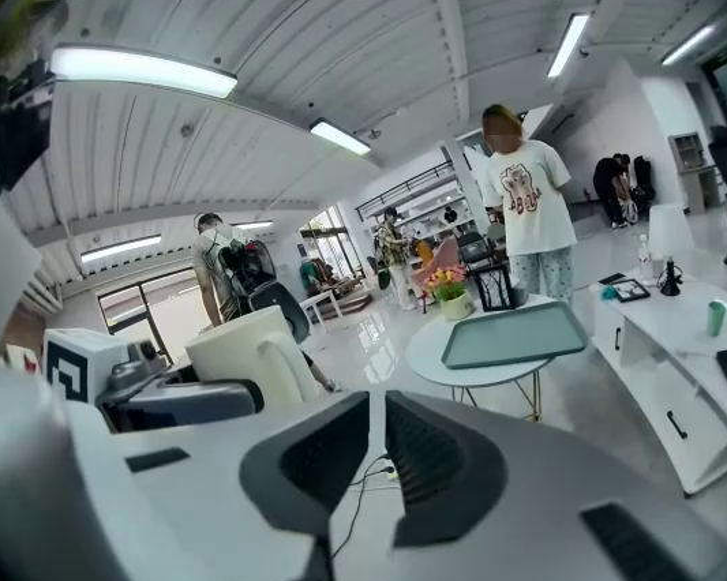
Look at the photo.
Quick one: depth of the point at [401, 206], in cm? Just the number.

381.4

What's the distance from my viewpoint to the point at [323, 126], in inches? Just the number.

72.5

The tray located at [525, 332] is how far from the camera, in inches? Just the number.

16.8

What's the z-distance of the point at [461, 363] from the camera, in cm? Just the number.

43.3

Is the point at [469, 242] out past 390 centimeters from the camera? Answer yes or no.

No

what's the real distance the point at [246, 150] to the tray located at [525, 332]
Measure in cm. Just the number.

313.7

